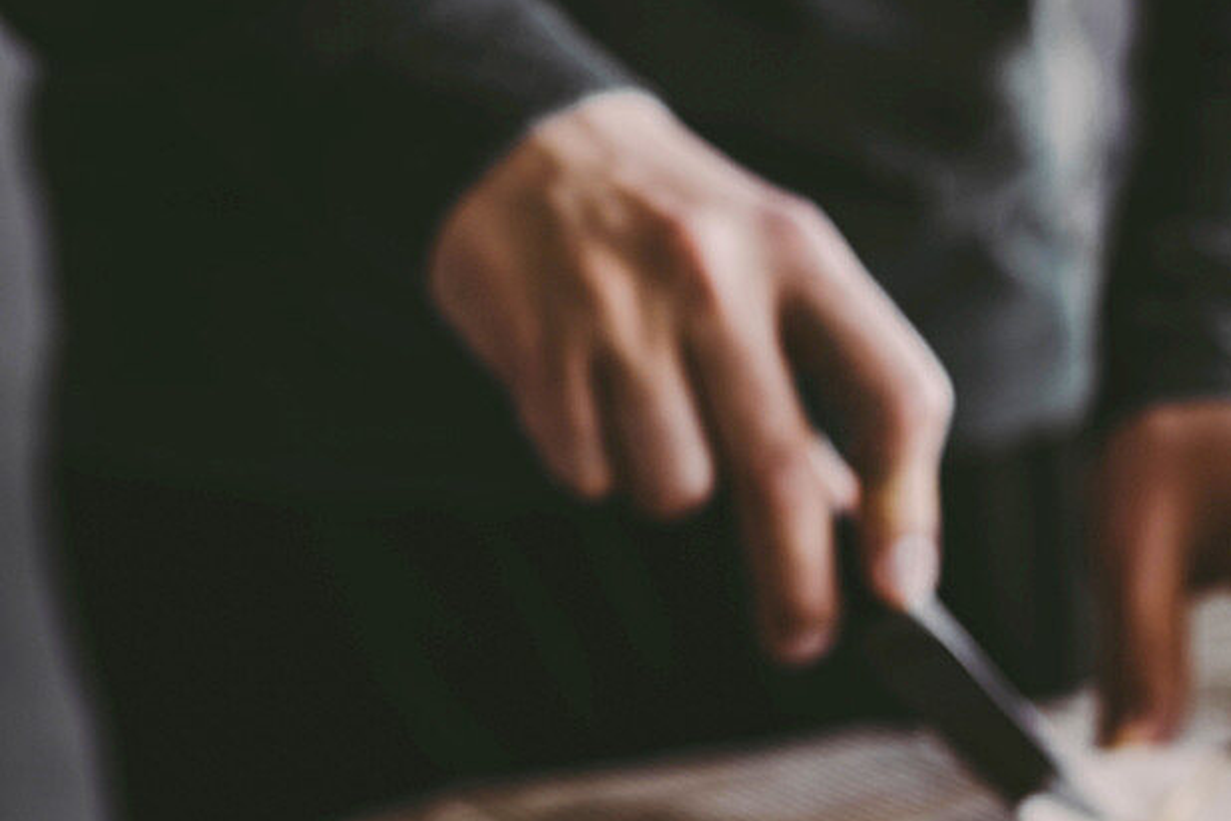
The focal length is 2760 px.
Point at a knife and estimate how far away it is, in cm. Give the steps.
Pixel: (961, 694)
Opposite edges: (843, 566), (1108, 816)
Apparent span = sqrt((1108 - 843)**2 + (816 - 566)**2) = 364 px
True span ~ 8.9 cm
Depth = focal length * true span / apparent span = 2760 * 8.9 / 364 = 67.5 cm
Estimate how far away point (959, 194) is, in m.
0.83
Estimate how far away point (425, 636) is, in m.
0.86
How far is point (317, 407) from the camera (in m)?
0.82
